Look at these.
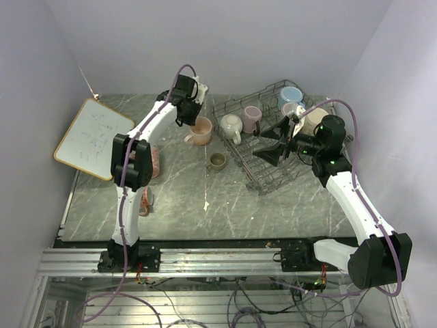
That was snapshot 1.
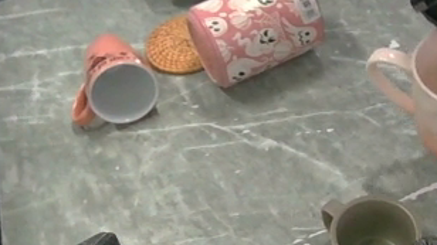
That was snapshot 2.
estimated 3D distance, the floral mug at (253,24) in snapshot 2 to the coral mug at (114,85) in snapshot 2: 15 cm
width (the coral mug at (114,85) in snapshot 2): 7 cm
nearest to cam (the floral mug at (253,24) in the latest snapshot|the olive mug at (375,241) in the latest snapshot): the olive mug
